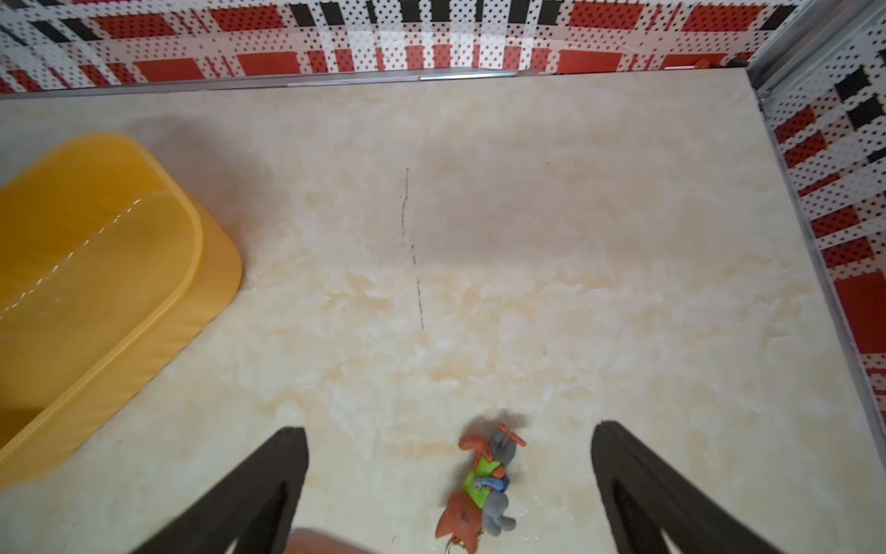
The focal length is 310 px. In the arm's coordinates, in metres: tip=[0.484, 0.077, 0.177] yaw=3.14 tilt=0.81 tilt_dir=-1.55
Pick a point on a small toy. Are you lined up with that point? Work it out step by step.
Small toy: pixel (480, 484)
Spot straight below the gripper: (450, 416)
Error right in the image ≈ 0.021 m
Error up in the image ≈ -0.039 m
Image right, in the arm's axes = (cos(yaw), sin(yaw)) = (cos(3.14), sin(3.14)) = (-1.000, 0.002)
Image up, in the arm's axes = (-sin(yaw), cos(yaw)) = (-0.002, -1.000)
Move = error right × image right + error up × image up = 0.021 × (-1.000, 0.002) + (-0.039) × (-0.002, -1.000) = (-0.021, 0.039) m
Target = tip + move = (0.484, 0.077) + (-0.021, 0.039) = (0.463, 0.116) m
Length of the move = √((-0.021)² + 0.039²) = 0.044 m
Lined up (within 0.02 m)? 0.044 ≥ 0.02, so no
